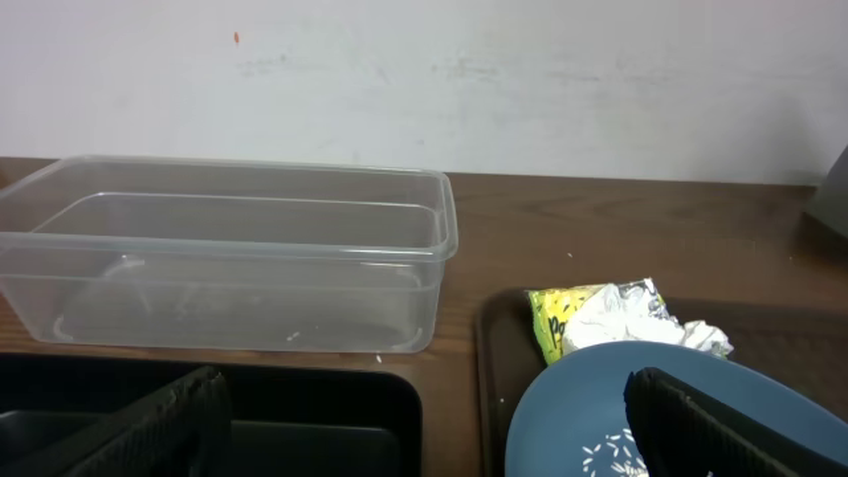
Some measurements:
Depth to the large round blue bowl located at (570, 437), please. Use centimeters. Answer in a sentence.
The range from the camera to the large round blue bowl is 25.3 cm.
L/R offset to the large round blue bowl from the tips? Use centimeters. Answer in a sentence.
The horizontal offset in the image from the tool tip to the large round blue bowl is 8.5 cm right.
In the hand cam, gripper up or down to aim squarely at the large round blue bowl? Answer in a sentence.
Aiming the end effector at the large round blue bowl requires, in the camera image, a move down.
